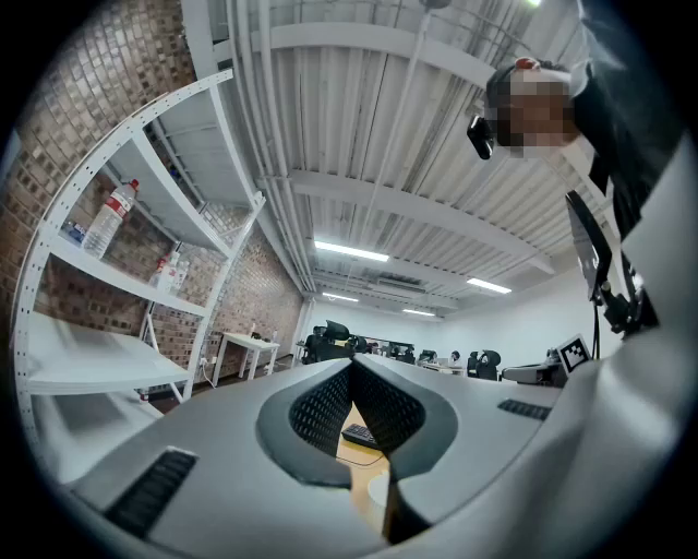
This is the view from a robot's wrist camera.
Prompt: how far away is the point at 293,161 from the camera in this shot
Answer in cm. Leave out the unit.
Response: 168.9

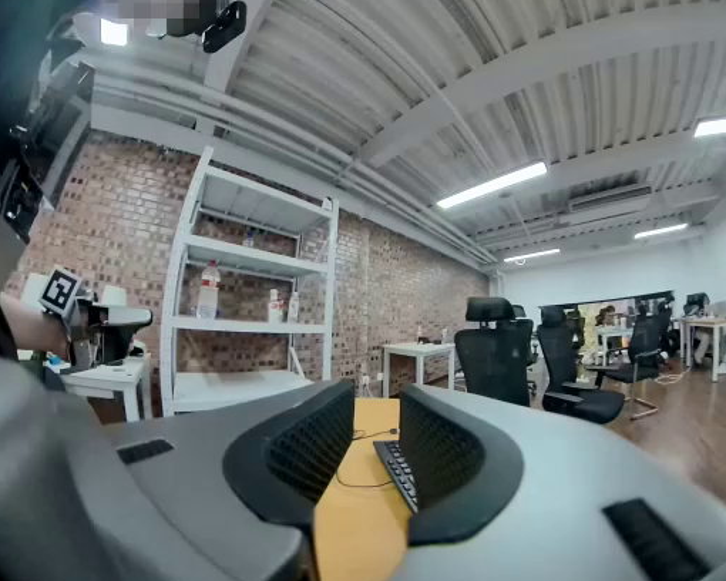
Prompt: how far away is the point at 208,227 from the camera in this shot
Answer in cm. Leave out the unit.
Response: 144.5

